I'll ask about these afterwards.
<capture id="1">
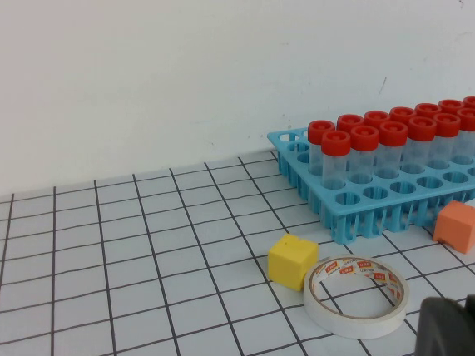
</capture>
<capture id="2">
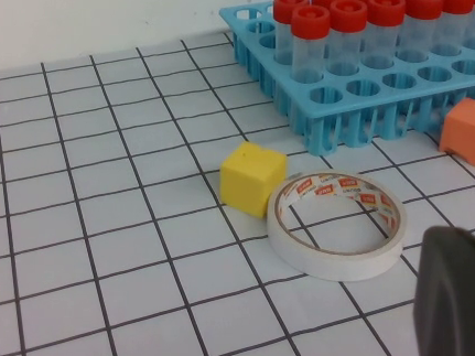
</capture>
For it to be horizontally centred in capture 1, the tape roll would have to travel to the left.
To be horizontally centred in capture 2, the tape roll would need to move left.
